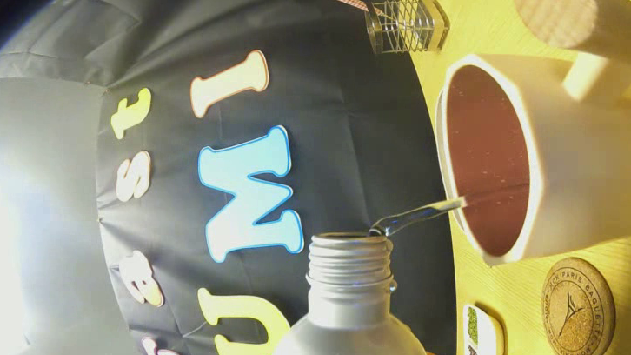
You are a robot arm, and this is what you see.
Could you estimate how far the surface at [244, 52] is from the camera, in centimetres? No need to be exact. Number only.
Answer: 82
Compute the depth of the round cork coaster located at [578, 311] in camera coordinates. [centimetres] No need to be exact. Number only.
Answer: 10
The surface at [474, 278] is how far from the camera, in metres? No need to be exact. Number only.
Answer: 0.32
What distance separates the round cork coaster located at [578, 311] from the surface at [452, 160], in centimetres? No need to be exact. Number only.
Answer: 14
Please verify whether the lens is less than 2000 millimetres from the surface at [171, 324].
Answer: Yes
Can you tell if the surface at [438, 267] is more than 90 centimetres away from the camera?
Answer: No
